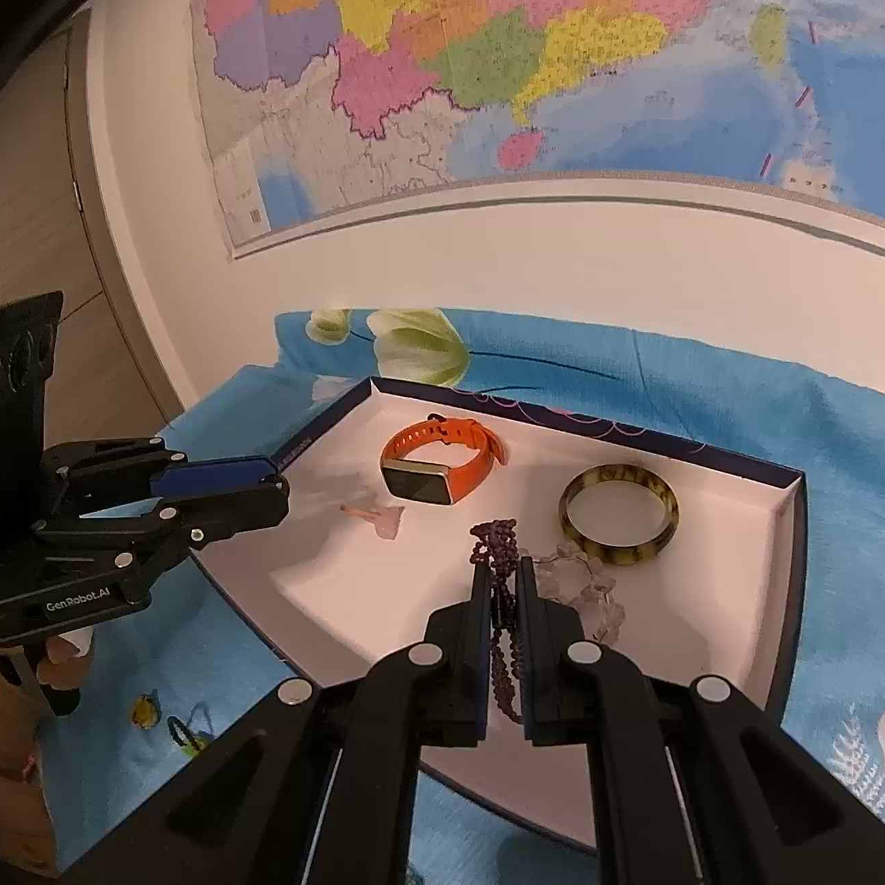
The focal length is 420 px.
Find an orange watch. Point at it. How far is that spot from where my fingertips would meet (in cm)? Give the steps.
Where the fingertips would meet: at (503, 585), depth: about 12.9 cm
Orange watch: at (415, 480), depth: about 22.4 cm
Forward = object depth - fingertip depth = 22.4 - 12.9 = 9.5 cm
Right of the fingertips: about -4.7 cm
Down from the fingertips: about -3.1 cm
Straight-line distance = sqrt(forward^2 + right^2 + down^2) = sqrt(9.5^2 + (-4.7)^2 + (-3.1)^2) = 11.0 cm
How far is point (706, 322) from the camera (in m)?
0.238
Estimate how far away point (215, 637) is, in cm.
18.2
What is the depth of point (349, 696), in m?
0.073
